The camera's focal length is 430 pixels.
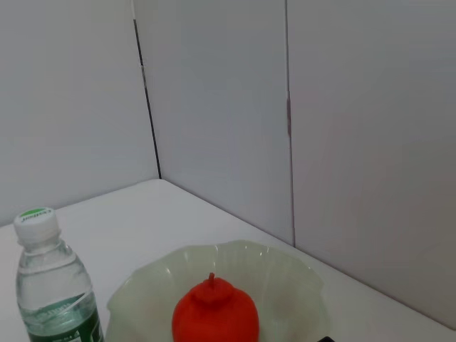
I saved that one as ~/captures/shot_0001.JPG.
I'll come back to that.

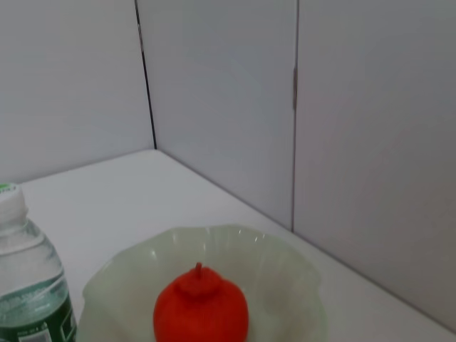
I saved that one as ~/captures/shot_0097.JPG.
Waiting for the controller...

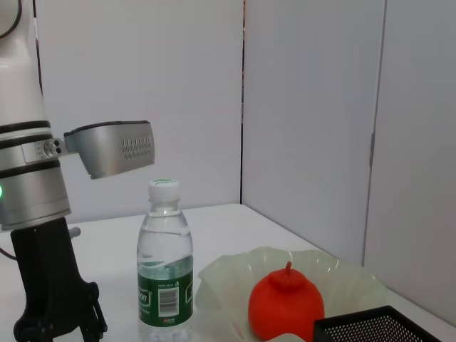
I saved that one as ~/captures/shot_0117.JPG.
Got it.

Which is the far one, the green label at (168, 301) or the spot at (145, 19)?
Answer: the spot at (145, 19)
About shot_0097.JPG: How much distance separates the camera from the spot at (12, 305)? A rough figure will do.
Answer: about 0.31 metres
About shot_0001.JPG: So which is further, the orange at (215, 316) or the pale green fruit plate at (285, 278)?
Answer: the pale green fruit plate
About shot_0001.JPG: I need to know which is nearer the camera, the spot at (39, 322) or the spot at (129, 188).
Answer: the spot at (39, 322)
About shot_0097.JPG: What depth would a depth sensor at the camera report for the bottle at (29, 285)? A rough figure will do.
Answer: about 0.32 metres
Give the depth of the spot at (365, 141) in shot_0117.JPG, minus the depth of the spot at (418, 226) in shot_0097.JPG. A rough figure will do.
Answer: 0.21 metres
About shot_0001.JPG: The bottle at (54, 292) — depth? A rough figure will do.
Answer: about 0.35 metres
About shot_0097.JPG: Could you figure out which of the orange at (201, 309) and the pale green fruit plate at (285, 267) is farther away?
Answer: the pale green fruit plate
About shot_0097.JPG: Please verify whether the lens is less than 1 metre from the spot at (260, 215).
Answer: yep
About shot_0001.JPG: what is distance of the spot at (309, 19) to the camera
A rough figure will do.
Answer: about 0.47 metres
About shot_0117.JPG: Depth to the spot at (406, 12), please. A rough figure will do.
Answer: about 0.53 metres
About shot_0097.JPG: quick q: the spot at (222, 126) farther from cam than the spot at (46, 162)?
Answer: nope
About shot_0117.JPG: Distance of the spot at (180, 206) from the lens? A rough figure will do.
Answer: about 0.94 metres
